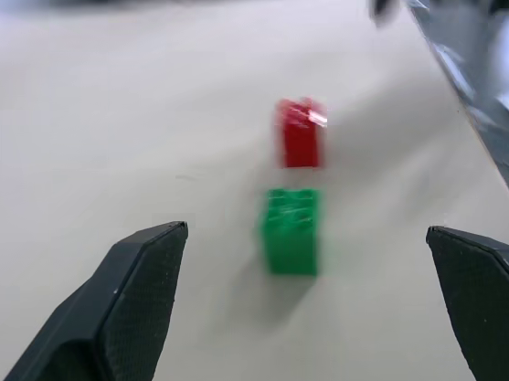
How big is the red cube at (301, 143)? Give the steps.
Physical size ≈ 5.1 cm
Edge pixels: (301, 99), (301, 167)
Apparent size = 167 - 99 = 68 px
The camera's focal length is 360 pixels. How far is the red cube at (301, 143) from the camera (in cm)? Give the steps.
Depth = focal length * physical size / apparent size = 360 * 5.1 / 68 = 27.0 cm
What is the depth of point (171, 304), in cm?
9.0
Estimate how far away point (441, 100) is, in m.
0.334
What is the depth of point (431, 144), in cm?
28.6
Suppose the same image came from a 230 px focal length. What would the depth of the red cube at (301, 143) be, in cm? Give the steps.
Depth = focal length * physical size / apparent size = 230 * 5.1 / 68 = 17.2 cm
